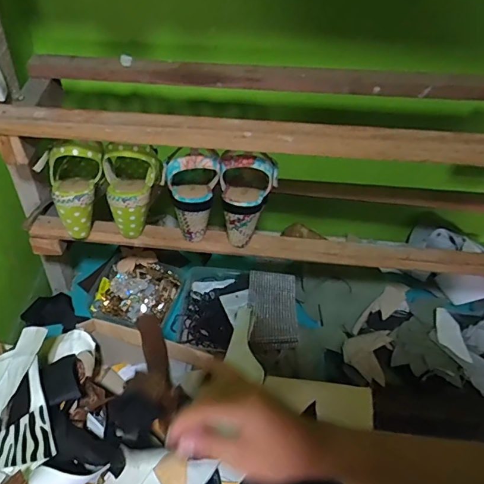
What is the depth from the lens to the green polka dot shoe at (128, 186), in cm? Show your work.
Opposite edges: (133, 145), (128, 239)
Real span parallel to the image plane: about 14.2 cm
Apparent span = sqrt((133 - 128)^2 + (239 - 145)^2) = 94 px
Focal length: about 430 px
Depth = focal length * real span / apparent span = 430 * 14.2 / 94 = 65.0 cm
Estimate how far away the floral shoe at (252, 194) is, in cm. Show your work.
Opposite edges: (247, 152), (242, 248)
Real span parallel to the image plane: about 13.9 cm
Apparent span = sqrt((247 - 242)^2 + (248 - 152)^2) = 96 px
Depth = focal length * real span / apparent span = 430 * 13.9 / 96 = 62.3 cm
